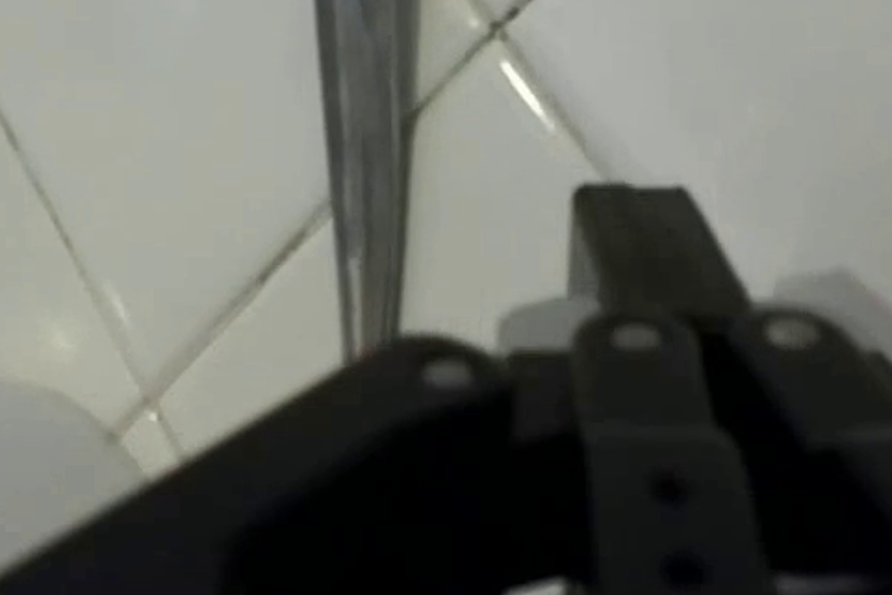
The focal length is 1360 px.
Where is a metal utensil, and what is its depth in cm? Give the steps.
Pixel: (358, 69)
Opposite edges: (321, 67), (412, 66)
Span in pixels = √((412 − 321)² + (67 − 66)²) = 91 px
Physical span ≈ 1.6 cm
Distance from the camera = focal length × physical span ÷ span in pixels = 1360 × 1.6 ÷ 91 = 23.9 cm
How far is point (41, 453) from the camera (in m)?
0.279
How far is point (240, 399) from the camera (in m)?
0.263
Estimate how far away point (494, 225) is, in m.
0.227
